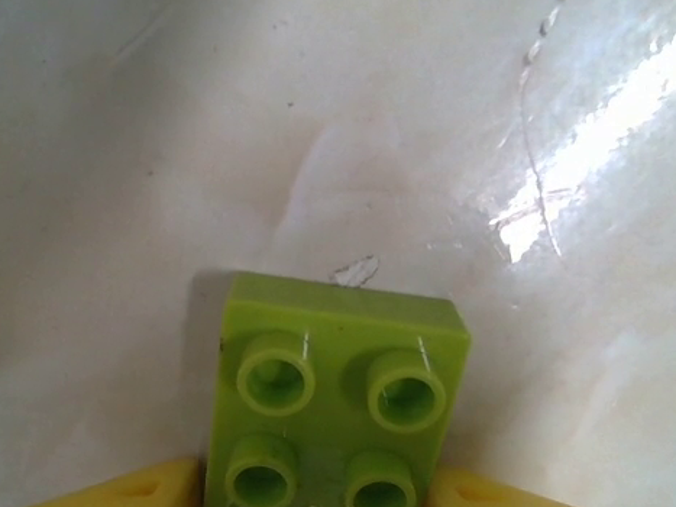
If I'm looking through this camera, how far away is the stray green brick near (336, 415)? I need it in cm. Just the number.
7.4

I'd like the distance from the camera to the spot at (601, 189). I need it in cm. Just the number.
7.6

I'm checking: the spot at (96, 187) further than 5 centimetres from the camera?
yes

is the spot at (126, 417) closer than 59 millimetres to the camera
no

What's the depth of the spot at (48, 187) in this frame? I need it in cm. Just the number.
7.3

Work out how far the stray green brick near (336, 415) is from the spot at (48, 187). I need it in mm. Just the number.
48

